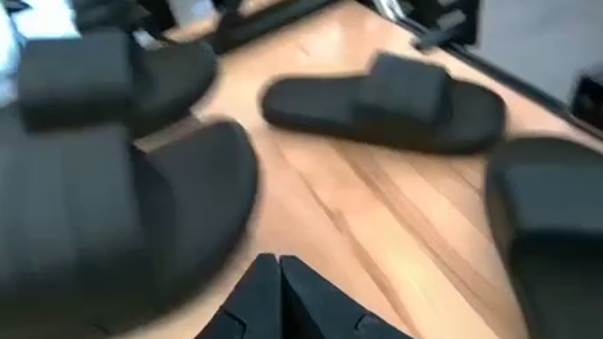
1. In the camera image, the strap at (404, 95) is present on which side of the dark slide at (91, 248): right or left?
Right
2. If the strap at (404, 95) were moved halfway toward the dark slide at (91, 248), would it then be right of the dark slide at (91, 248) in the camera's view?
Yes
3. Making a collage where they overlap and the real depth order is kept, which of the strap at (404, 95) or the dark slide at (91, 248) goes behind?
The strap
